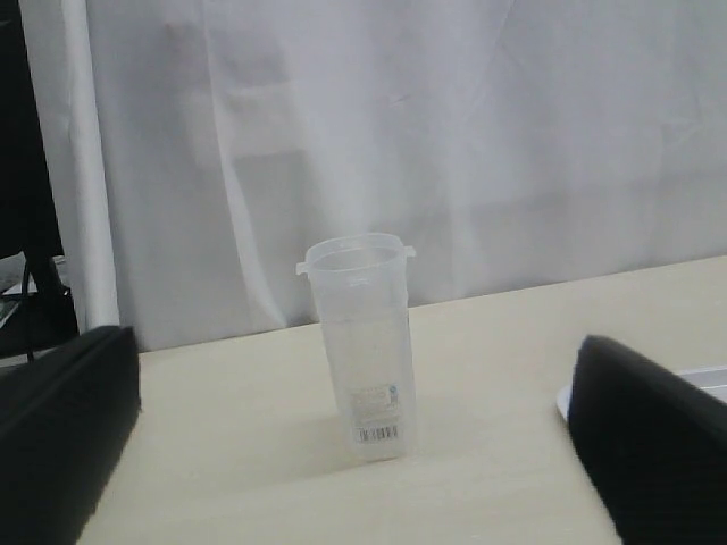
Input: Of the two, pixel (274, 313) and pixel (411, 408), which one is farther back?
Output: pixel (274, 313)
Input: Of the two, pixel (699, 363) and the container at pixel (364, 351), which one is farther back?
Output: pixel (699, 363)
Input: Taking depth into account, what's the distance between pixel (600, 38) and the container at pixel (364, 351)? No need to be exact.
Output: 46 centimetres
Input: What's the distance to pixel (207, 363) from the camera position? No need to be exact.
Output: 63 centimetres
